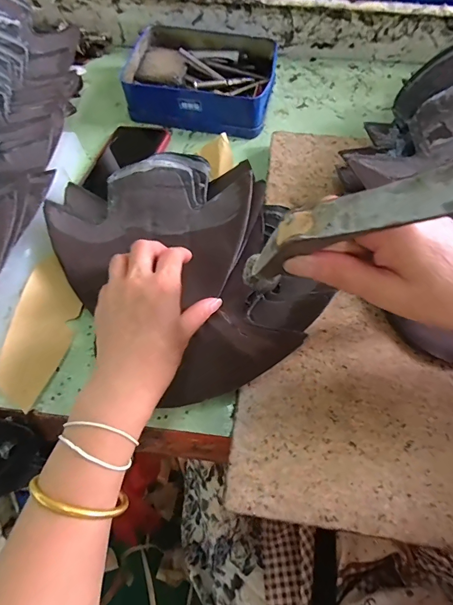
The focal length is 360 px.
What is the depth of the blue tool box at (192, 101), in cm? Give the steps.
Opposite edges: (123, 68), (272, 90)
True size ≈ 19.3 cm
Size in pixels = √((272 − 123)² + (90 − 68)²) = 151 px
Depth = focal length × true size / size in pixels = 360 × 19.3 / 151 = 46.0 cm
